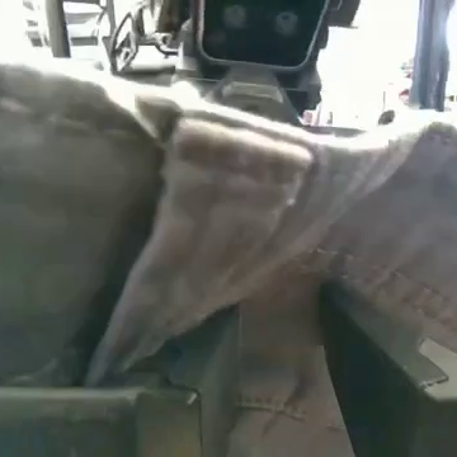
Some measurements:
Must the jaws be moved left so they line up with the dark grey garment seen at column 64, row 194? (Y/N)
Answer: Y
